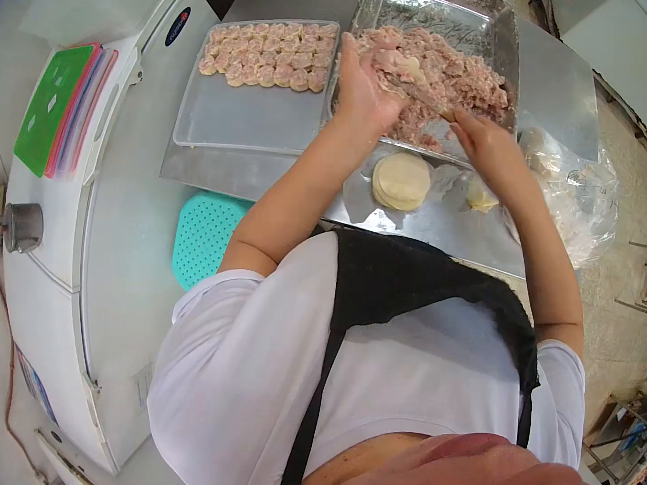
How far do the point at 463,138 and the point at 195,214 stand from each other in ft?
2.452

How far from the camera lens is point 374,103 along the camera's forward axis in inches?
10.83

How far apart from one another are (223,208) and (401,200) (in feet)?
1.764

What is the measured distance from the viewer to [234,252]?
0.325 m

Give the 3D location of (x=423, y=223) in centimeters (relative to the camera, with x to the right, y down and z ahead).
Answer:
(18.2, -3.5, 48.3)

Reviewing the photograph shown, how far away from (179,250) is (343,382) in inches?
31.10

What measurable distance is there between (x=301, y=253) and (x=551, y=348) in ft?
0.973

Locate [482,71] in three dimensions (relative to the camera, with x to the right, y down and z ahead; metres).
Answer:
(0.280, -0.313, 0.365)

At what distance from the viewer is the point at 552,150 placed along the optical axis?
1.211 feet

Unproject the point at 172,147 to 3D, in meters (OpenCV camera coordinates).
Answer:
(-0.335, -0.209, 0.516)

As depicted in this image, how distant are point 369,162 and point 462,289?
0.951 ft

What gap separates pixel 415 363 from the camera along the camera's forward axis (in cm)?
17.9

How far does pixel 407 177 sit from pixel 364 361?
13.06 inches

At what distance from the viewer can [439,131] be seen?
1.507ft

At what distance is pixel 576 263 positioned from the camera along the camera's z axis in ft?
1.290

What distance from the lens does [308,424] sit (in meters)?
0.139

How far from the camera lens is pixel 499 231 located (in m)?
0.484

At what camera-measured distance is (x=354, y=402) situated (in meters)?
0.155
